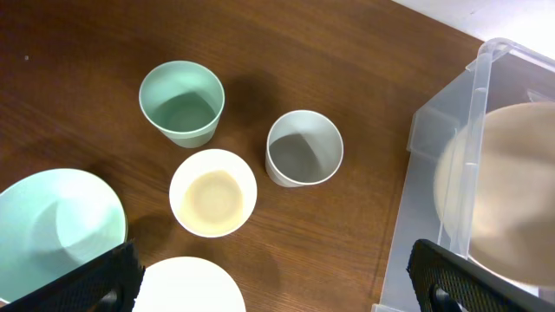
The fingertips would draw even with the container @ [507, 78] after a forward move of 26 cm.
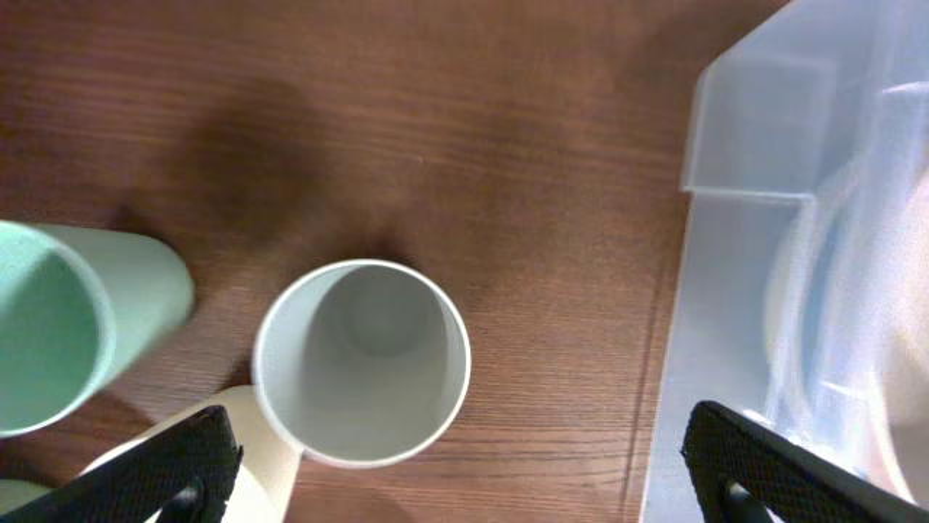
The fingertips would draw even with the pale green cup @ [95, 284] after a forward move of 7 cm.
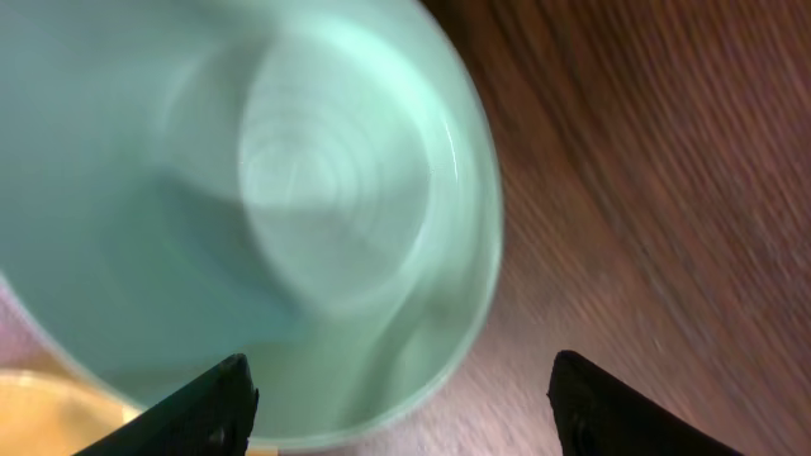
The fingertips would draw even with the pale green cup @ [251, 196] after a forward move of 6 cm.
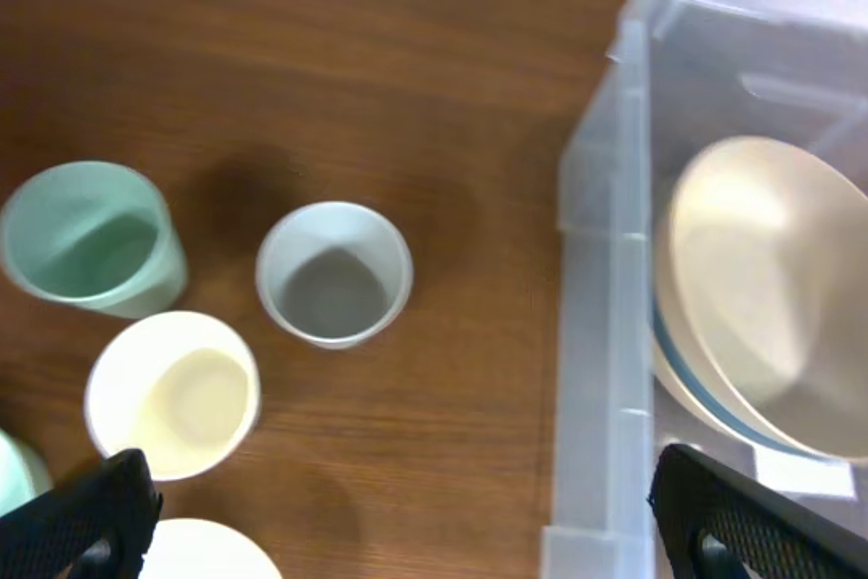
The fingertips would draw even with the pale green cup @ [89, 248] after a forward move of 23 cm.
